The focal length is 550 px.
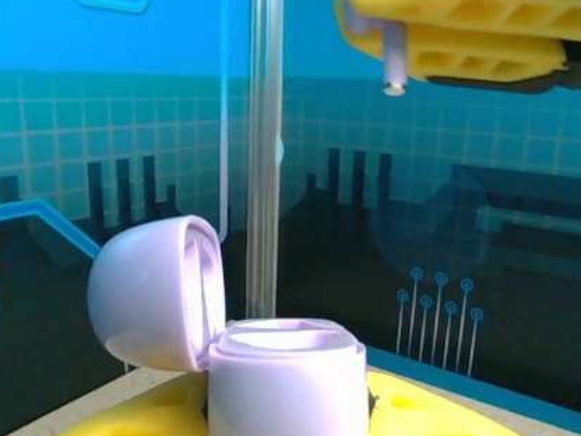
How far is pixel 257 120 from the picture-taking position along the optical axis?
0.877m

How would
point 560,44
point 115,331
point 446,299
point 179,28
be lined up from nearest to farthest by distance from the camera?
point 115,331 < point 560,44 < point 179,28 < point 446,299

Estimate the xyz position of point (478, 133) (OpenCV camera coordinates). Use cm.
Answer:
(24.7, -11.1, 71.5)

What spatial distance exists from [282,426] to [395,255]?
2.532ft

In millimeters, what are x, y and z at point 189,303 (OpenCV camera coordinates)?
(-14, 12, 74)

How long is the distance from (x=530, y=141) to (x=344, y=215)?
29.1 cm

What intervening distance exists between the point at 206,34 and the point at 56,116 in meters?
0.266

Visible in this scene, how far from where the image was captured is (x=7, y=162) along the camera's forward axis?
0.568m

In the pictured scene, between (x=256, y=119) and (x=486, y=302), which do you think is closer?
(x=486, y=302)

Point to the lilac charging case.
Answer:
(289, 419)

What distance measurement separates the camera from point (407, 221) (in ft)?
2.608

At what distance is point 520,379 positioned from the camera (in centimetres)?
74.3

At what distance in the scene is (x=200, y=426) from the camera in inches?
2.93

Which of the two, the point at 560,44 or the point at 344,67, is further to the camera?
the point at 344,67

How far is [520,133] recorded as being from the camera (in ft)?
2.251

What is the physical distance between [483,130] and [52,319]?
58.8 centimetres

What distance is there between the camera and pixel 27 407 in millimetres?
628

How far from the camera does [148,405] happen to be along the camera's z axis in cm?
7.6
